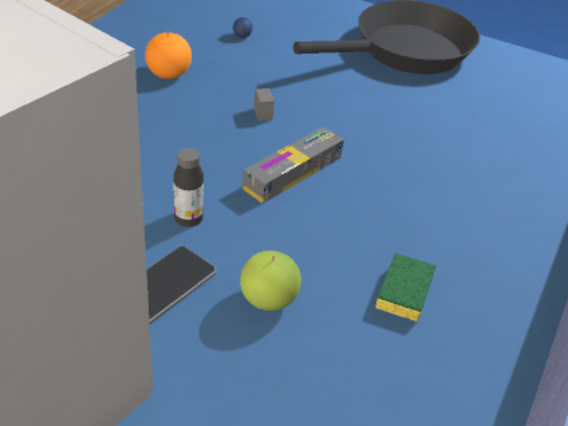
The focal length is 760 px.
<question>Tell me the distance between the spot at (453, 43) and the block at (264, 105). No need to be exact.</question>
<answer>494mm</answer>
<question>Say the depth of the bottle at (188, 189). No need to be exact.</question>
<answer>1060mm</answer>
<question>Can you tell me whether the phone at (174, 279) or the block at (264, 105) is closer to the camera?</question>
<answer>the phone</answer>
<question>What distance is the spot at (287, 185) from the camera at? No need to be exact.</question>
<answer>1184mm</answer>
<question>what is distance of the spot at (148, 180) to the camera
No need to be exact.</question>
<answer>1179mm</answer>
